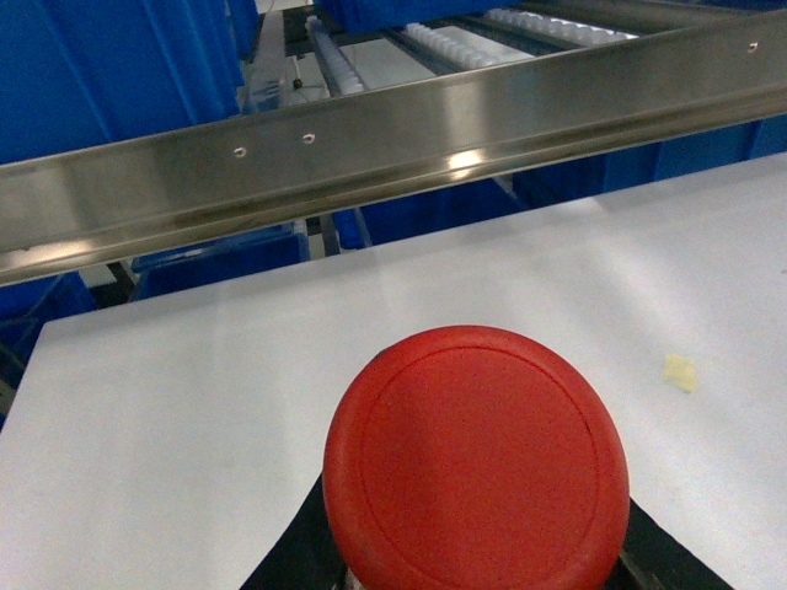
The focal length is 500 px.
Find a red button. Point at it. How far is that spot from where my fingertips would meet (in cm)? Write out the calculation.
Where the fingertips would meet: at (448, 415), depth ≈ 10.0 cm
Red button: at (478, 472), depth ≈ 6.3 cm
Ahead = object depth − fingertip depth = 6.3 − 10.0 = -3.7 cm
Right of the fingertips ≈ 0.1 cm
Down from the fingertips ≈ -0.1 cm
Straight-line distance = √(ahead² + right² + down²) = √((-3.7)² + 0.1² + (-0.1)²) = 3.7 cm
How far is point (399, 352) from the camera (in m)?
0.069
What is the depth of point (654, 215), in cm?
53.5
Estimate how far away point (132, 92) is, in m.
0.370
